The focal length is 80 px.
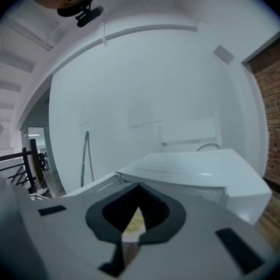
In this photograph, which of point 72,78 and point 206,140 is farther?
point 72,78

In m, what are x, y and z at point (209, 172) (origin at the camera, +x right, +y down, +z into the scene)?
(0.183, 0.086, 0.172)

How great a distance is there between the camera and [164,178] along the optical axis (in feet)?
0.696

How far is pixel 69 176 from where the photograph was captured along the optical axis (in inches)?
30.85

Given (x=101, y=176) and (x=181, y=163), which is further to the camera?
(x=101, y=176)

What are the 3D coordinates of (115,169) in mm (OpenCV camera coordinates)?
(-216, 261, 695)

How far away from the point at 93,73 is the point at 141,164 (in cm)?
101.0

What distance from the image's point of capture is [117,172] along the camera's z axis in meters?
0.320

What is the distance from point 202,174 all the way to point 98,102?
86.1 cm

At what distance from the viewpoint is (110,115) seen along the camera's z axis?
67.0cm

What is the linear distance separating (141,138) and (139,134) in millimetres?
33

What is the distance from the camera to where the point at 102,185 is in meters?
0.250

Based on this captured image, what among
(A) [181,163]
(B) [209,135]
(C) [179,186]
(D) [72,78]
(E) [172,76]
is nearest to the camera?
(C) [179,186]

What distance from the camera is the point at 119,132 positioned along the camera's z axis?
0.669 m

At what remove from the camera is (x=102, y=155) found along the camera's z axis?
70.3 centimetres

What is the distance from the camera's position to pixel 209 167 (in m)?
0.191

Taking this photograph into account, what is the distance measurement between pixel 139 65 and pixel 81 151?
0.998m
